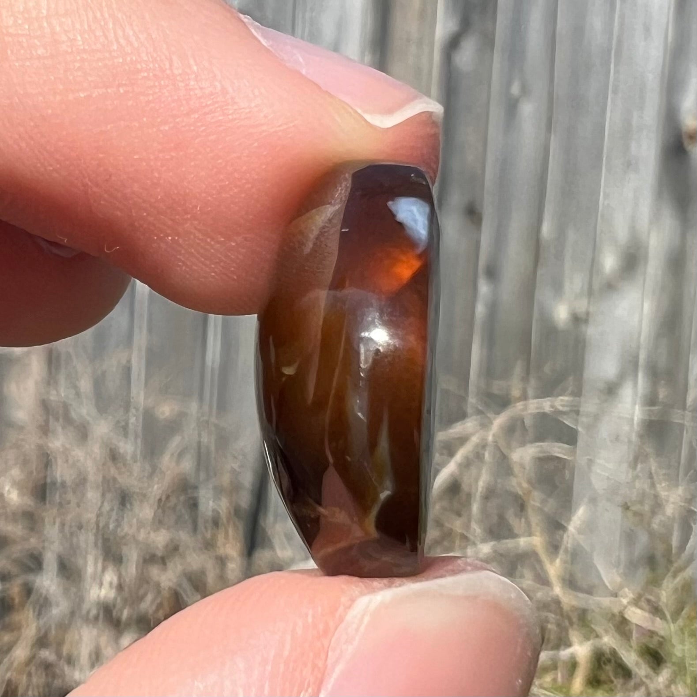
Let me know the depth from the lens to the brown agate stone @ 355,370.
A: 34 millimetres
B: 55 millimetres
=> B
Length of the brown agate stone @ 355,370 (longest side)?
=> 22 millimetres
